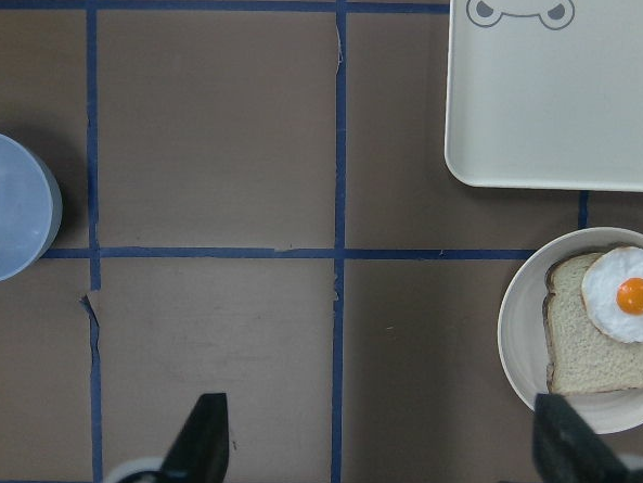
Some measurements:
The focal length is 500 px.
<question>What's the remaining forward stroke to the fried egg seen at (630, 288), in cm? Round it.</question>
<answer>31</answer>
<question>left or right of the jaws: the bread seen at (589, 364)</question>
<answer>right</answer>
<question>how far should the hand go to the side and up or down to be in front of the plate seen at (611, 412)
[cm] Round it. Positive means left and down.</question>
<answer>-25, +16</answer>
